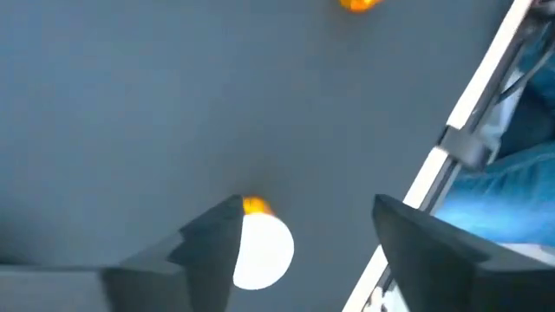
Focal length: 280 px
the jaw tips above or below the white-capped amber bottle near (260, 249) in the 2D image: above
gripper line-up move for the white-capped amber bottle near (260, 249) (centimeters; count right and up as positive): (-2, -6)
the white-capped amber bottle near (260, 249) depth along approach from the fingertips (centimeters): 5
